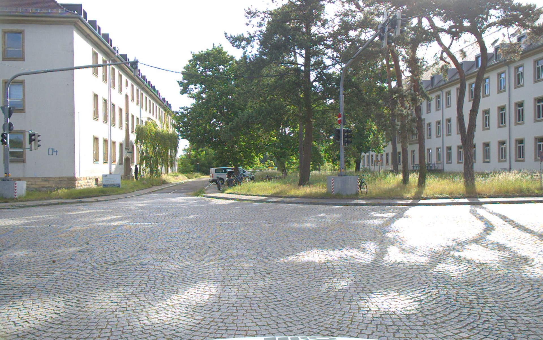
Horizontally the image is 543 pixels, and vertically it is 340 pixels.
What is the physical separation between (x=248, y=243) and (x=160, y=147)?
45454mm

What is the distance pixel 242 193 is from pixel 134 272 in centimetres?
2043

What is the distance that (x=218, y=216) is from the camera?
14946mm

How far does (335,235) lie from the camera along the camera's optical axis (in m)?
10.6

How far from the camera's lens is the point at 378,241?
9880mm

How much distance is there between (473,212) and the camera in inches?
621

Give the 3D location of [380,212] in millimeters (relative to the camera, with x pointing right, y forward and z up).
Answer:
(3631, 15855, -1508)

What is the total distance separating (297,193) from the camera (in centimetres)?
2500

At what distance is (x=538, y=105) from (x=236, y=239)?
140ft

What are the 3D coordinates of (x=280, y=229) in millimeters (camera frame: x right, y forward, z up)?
(129, 11836, -1542)

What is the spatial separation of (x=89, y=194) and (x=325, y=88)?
1689 cm

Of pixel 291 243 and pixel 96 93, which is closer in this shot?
pixel 291 243

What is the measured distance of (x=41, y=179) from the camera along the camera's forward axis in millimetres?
33022

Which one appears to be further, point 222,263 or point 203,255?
point 203,255

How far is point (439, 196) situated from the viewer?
22.3m

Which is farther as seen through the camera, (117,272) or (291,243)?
(291,243)

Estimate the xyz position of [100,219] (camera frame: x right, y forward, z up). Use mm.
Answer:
(-5629, 14660, -1604)

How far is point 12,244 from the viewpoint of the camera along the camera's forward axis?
10.1 metres

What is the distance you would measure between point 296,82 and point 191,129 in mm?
16535

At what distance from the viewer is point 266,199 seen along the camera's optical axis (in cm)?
2391

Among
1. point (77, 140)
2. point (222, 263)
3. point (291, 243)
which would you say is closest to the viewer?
point (222, 263)

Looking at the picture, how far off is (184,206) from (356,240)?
10535mm

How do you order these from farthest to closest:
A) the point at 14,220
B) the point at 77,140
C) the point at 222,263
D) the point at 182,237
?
1. the point at 77,140
2. the point at 14,220
3. the point at 182,237
4. the point at 222,263
